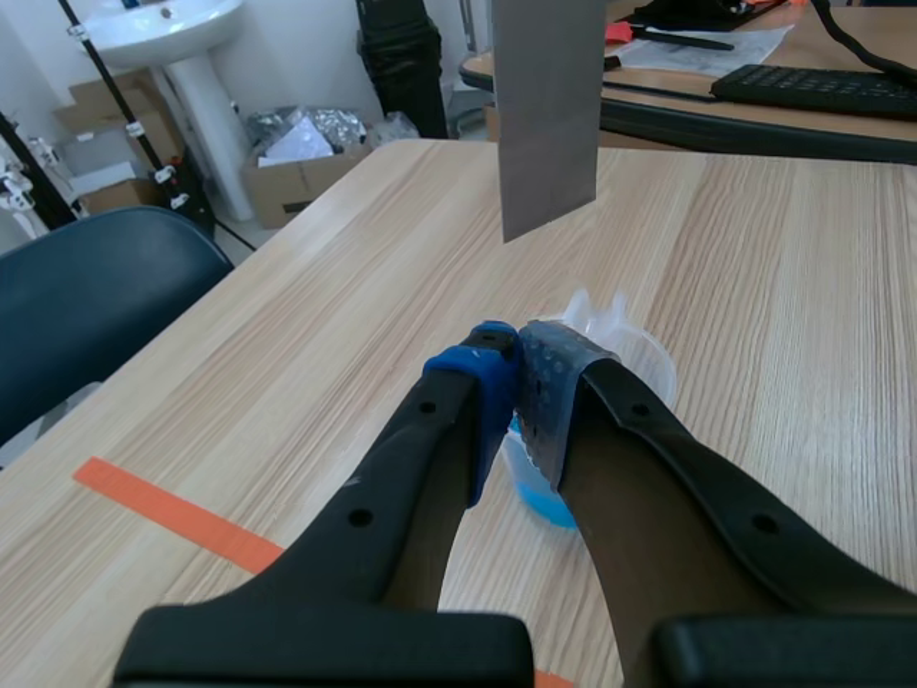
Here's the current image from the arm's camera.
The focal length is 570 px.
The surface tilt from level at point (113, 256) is 51 degrees.
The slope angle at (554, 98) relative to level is 87 degrees.
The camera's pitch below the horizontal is 42 degrees.
